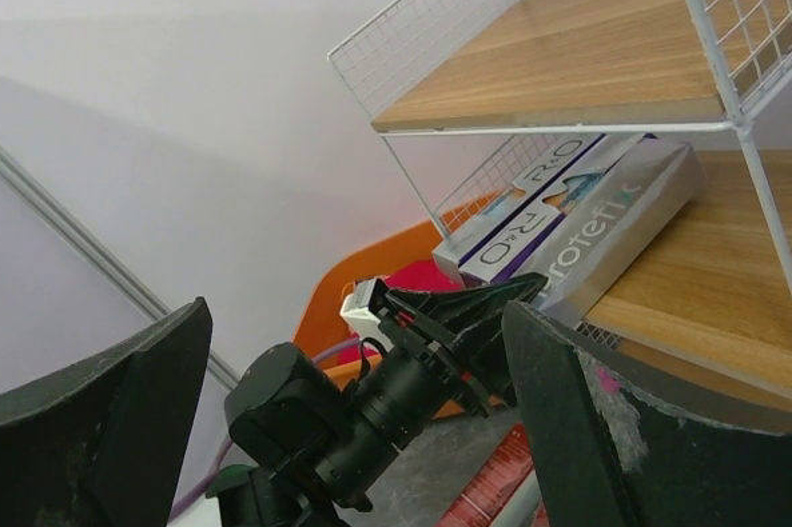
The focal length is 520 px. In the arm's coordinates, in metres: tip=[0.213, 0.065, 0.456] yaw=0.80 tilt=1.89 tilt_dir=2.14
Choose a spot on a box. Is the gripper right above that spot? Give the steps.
Box: at (478, 228)
Going straight down, the gripper lands at: (406, 375)
Error right in the picture ~ 0.022 m
Error up in the picture ~ 0.297 m
Picture right, in the arm's axes = (cos(yaw), sin(yaw)) = (cos(0.80), sin(0.80)) = (0.697, 0.717)
Picture up, in the arm's axes = (-sin(yaw), cos(yaw)) = (-0.717, 0.697)
Move = error right * picture right + error up * picture up = 0.022 * (0.697, 0.717) + 0.297 * (-0.717, 0.697) = (-0.198, 0.223) m
Goal = tip + move = (0.213, 0.065) + (-0.198, 0.223) = (0.015, 0.288) m
Distance to move = sqrt((-0.198)**2 + 0.223**2) = 0.298 m
Lined up (within 0.02 m)? 0.298 >= 0.02, so no
